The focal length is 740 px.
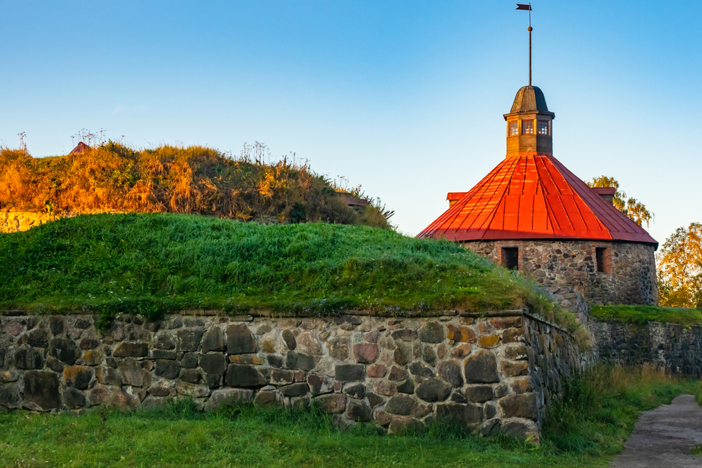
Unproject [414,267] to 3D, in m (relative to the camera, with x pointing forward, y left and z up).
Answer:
(10.40, -0.90, -0.48)

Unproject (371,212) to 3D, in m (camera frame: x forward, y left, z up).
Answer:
(18.30, -0.51, 0.54)

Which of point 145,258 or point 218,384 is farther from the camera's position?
point 145,258

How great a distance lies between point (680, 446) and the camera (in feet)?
32.4

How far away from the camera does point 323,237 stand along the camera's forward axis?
12.3 metres

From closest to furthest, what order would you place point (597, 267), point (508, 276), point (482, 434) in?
point (482, 434), point (508, 276), point (597, 267)

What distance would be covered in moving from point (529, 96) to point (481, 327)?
22.7 m

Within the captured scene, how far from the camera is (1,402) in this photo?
1032 centimetres

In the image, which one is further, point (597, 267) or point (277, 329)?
point (597, 267)

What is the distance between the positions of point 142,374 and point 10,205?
9489 millimetres

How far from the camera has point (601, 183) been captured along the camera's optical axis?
44044 millimetres

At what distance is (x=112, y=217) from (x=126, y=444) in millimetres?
5971

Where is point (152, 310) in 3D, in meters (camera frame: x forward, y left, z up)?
(10.02, 2.69, -1.03)

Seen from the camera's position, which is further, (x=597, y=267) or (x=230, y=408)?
(x=597, y=267)

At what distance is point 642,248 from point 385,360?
19130 mm

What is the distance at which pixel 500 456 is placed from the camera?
8.29m

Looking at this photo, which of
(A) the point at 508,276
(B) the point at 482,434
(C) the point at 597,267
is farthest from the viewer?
(C) the point at 597,267

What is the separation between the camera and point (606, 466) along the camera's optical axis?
844 centimetres

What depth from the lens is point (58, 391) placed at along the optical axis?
1020 cm

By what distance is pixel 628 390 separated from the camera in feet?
49.4

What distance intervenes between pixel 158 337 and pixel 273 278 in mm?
1811

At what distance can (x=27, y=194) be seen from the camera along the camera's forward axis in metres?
17.4

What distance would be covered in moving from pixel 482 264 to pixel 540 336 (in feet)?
5.11
